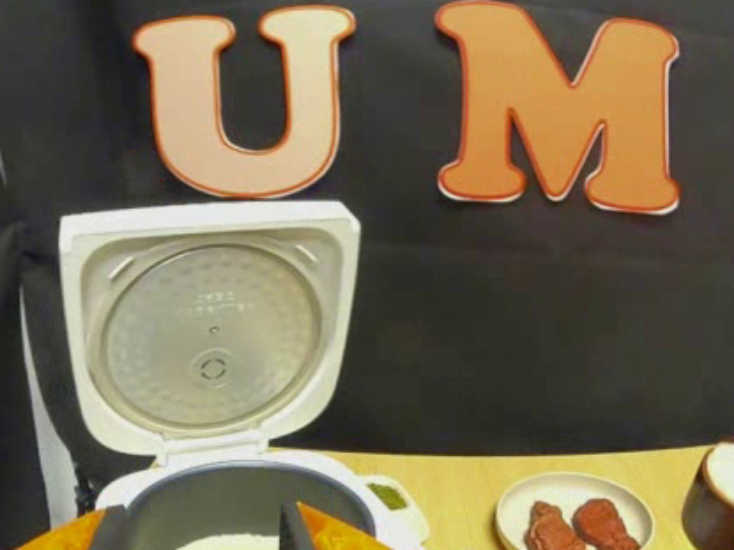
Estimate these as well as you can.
Question: depth from camera for the spot at <126, 227>
[mm] Just the number.
Answer: 369

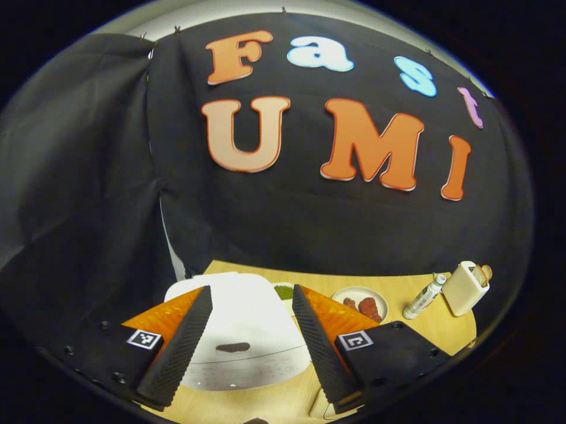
Question: depth from camera for the spot at <173, 227>
[mm] Just the number.
Answer: 825

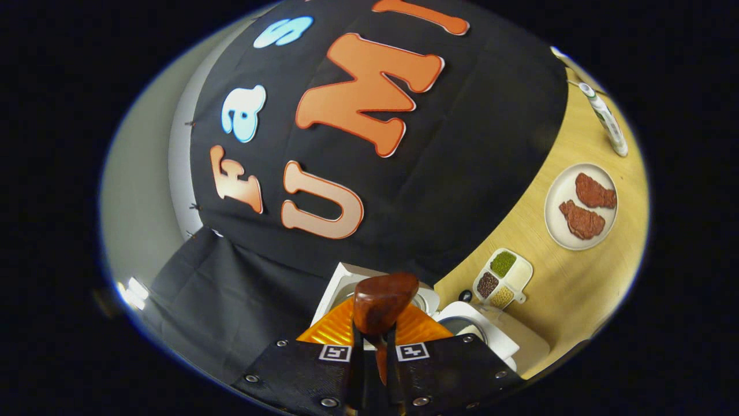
Question: depth from camera for the spot at <484, 180>
[mm] Just the number.
Answer: 468

